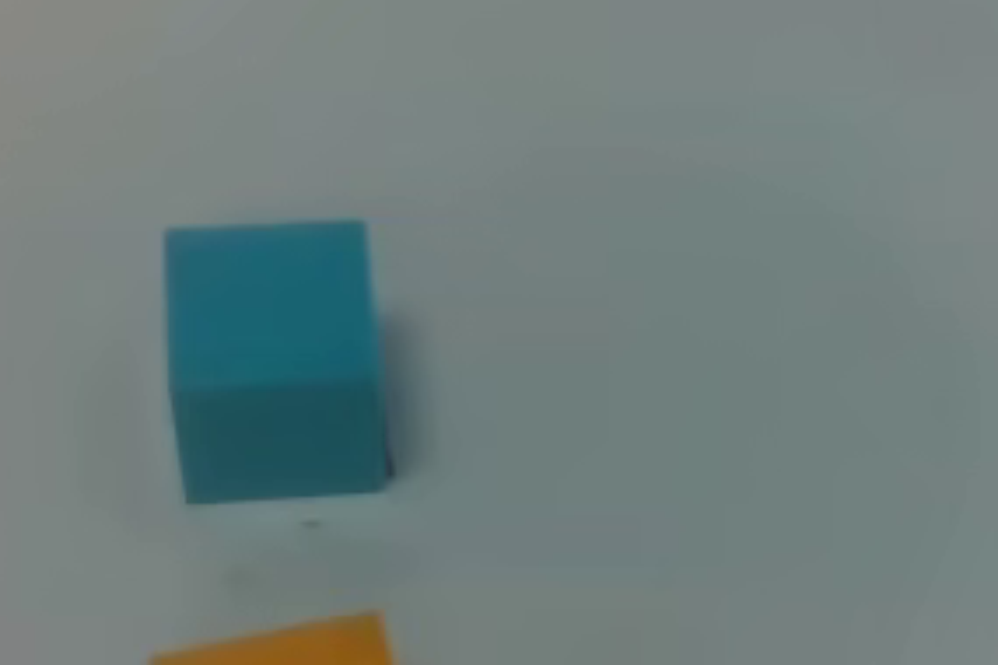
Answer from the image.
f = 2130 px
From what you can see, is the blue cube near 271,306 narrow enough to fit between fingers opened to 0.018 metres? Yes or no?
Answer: No
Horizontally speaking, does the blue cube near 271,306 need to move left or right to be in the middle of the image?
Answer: right
